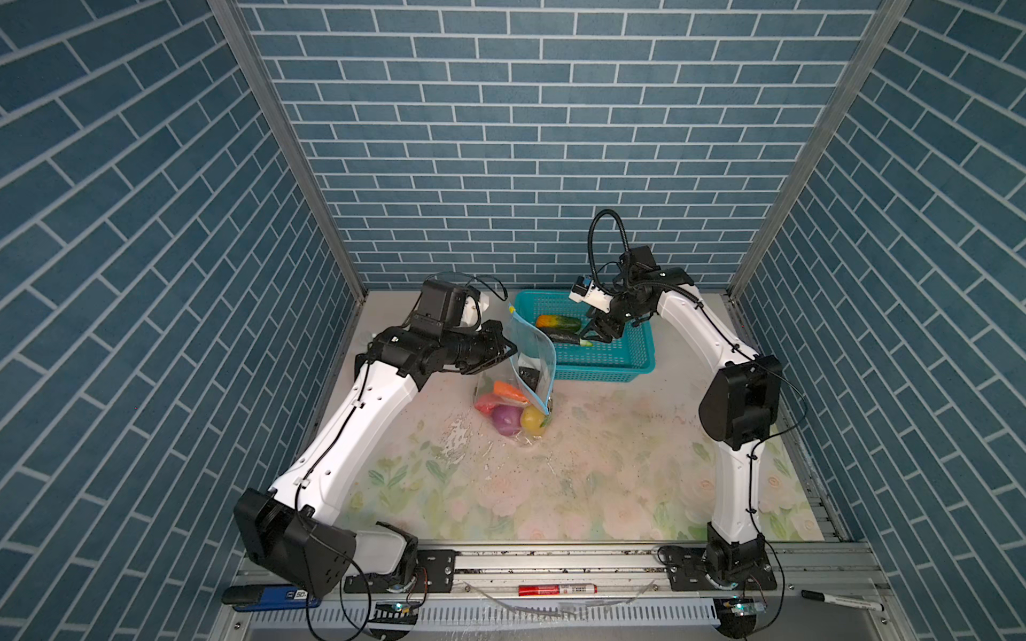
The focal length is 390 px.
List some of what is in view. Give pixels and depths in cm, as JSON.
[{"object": "aluminium base rail", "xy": [836, 592], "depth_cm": 72.9}, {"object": "blue black handheld device", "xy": [241, 597], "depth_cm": 67.2}]
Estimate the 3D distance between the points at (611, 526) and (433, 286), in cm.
61.5
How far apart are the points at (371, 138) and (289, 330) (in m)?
0.481
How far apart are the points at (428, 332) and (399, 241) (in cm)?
65.8
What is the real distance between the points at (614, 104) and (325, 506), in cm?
88.2
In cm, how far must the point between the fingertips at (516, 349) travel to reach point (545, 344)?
7.0
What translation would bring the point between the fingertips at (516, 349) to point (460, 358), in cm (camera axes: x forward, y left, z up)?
-12.4, 8.2, -0.7
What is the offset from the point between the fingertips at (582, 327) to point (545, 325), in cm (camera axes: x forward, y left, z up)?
18.1, 8.0, 0.6
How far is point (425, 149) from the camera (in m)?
0.919
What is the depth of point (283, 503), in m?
0.396
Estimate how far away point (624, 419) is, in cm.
96.3
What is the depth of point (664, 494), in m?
0.850
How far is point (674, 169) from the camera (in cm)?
96.0
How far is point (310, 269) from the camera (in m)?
1.005
